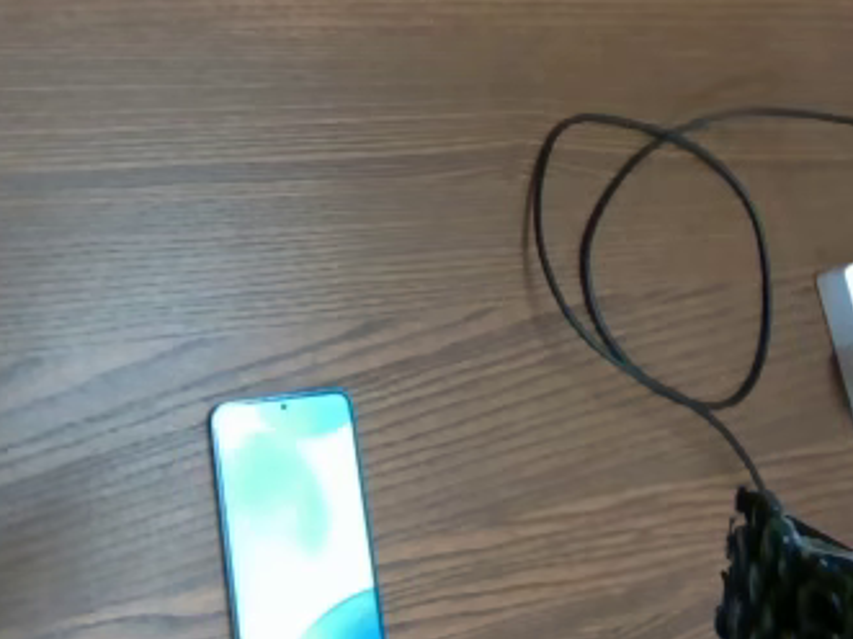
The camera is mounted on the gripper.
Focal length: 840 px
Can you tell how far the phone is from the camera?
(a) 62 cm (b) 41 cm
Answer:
b
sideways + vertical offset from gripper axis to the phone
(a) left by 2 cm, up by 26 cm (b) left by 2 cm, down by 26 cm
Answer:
b
